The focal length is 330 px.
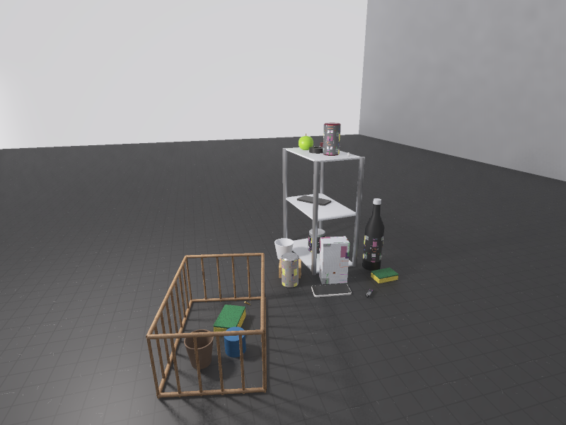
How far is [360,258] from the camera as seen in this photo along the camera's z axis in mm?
1487

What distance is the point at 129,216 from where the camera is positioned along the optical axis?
2.035m

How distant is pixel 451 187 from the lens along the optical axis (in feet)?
8.535

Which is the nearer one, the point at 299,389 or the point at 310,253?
the point at 299,389

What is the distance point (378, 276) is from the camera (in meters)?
1.290

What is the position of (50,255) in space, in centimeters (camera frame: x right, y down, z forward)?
(-108.6, 20.0, 154.5)

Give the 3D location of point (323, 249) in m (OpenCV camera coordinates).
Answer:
(0.153, 0.139, 1.239)

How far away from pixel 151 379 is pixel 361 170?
97.6cm

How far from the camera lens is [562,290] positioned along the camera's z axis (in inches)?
48.63

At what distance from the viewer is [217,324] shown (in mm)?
1014

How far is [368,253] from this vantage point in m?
1.369

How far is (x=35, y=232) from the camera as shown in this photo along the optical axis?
1803 millimetres

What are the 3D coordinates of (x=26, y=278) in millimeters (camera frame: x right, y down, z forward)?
(-1046, 270, 1348)

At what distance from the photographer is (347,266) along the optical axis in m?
1.272

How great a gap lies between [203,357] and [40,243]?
130.8 centimetres

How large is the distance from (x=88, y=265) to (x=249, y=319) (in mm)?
826

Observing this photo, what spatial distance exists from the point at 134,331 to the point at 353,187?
1.973 m

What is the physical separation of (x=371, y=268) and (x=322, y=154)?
0.516m

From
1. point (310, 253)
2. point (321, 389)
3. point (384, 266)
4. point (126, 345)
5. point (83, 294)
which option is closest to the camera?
point (321, 389)

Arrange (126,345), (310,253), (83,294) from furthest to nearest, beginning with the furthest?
(310,253) → (83,294) → (126,345)

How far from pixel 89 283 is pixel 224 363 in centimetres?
73.5

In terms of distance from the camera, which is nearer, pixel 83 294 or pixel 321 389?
pixel 321 389
